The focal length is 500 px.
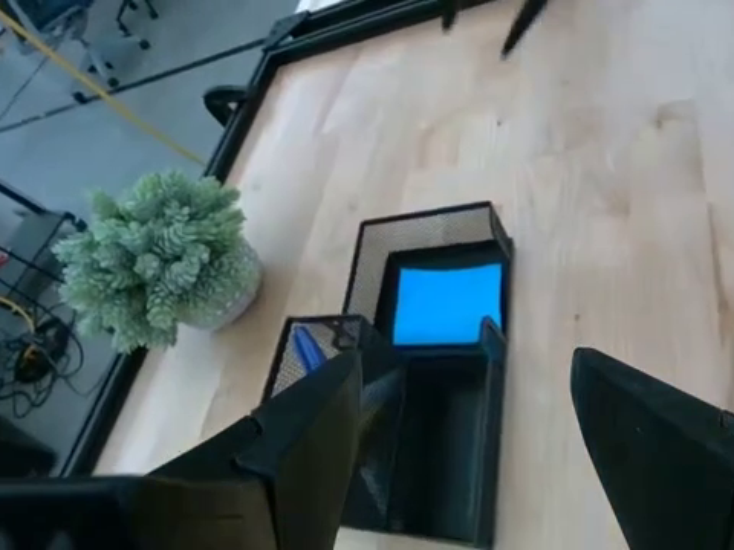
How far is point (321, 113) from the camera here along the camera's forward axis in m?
0.580

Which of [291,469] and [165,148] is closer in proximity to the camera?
[291,469]

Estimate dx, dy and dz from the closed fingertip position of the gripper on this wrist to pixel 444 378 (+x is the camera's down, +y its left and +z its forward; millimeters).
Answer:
(48, -30, 214)

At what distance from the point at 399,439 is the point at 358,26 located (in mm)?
511

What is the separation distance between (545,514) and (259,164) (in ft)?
1.555

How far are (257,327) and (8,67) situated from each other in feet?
21.088

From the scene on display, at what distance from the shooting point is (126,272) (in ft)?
1.255

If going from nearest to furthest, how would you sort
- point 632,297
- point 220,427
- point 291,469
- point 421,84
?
1. point 291,469
2. point 632,297
3. point 220,427
4. point 421,84

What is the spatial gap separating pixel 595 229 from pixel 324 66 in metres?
0.432

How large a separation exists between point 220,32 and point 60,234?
1627 millimetres

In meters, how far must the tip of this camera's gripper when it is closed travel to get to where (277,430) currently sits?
0.050

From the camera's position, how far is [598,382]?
8.7cm

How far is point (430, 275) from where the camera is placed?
1.219 feet

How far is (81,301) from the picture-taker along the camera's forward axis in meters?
0.390

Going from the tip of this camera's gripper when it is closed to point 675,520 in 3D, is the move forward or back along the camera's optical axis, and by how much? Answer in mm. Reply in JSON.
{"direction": "back", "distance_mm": 42}

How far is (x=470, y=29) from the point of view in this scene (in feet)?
1.717

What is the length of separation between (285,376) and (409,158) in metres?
0.265

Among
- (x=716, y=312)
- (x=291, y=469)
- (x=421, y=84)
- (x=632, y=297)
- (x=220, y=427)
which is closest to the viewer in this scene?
(x=291, y=469)

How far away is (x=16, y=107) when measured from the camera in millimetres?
4631

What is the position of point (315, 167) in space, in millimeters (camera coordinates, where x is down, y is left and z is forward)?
(-114, 52, 533)

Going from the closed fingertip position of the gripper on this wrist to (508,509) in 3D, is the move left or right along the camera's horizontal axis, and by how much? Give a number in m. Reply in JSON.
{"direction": "right", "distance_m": 0.059}

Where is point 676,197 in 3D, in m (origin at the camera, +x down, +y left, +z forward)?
(-0.052, -0.209, 0.313)

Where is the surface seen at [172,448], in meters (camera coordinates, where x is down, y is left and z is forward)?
(0.145, 0.161, 0.427)

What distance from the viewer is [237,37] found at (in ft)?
10.278

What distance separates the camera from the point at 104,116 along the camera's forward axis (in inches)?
137.79

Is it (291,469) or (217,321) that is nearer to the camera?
(291,469)

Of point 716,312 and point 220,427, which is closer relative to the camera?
point 716,312
